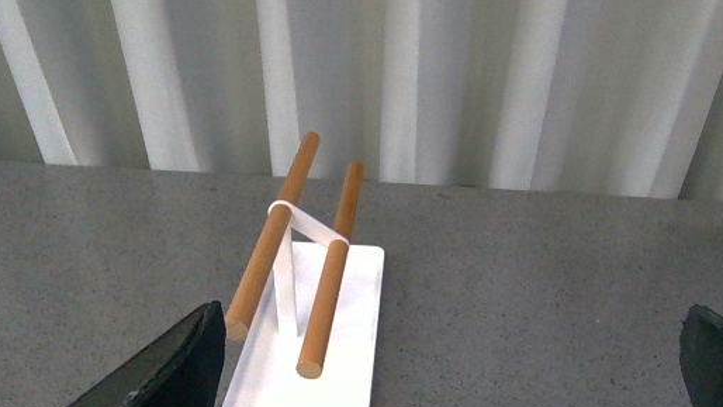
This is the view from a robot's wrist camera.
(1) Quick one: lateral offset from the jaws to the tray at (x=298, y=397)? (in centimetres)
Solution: Left: 8.3 centimetres
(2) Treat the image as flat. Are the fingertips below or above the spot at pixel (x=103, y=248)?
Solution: Below
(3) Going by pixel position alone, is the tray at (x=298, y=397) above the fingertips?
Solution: No
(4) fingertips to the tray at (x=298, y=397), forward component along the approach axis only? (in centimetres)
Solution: Approximately 22.0 centimetres
